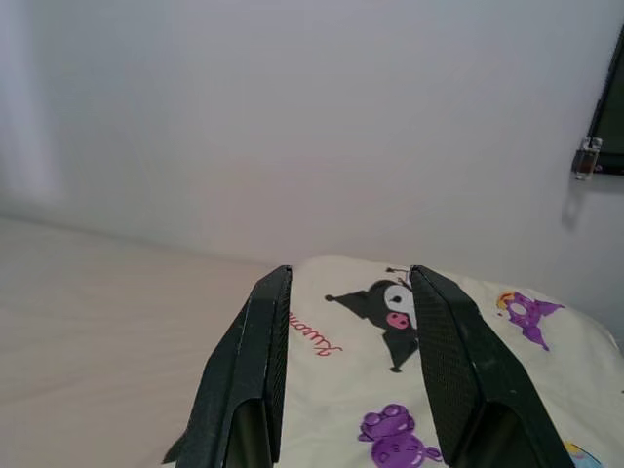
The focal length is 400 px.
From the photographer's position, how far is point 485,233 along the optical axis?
0.865 meters

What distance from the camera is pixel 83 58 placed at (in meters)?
0.948

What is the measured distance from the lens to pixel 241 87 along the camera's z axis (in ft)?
2.892

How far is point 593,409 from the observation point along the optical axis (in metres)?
0.578

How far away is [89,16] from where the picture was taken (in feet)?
2.950

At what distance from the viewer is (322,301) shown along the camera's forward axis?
0.769m

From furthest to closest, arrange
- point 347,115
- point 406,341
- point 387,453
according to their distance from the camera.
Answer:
point 347,115
point 406,341
point 387,453

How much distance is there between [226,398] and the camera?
0.067 m

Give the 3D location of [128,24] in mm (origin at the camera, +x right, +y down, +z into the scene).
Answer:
(-417, -465, 883)

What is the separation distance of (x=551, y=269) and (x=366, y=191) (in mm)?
435

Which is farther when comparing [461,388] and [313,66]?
[313,66]

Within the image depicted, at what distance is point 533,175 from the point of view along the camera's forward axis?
81.2cm

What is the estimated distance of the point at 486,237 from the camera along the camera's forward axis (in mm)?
867

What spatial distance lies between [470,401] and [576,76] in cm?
89.9

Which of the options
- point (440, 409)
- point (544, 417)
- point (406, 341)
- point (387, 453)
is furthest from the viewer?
point (406, 341)

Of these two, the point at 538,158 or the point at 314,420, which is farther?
the point at 538,158

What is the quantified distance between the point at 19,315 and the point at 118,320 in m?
0.211

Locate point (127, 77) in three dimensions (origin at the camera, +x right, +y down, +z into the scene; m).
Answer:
(-0.443, -0.367, 0.936)

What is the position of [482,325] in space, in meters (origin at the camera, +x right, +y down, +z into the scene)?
(0.034, 0.019, 0.079)

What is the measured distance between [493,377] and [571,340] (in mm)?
776

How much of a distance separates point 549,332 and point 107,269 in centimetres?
96.4

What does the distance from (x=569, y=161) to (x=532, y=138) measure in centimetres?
8.6
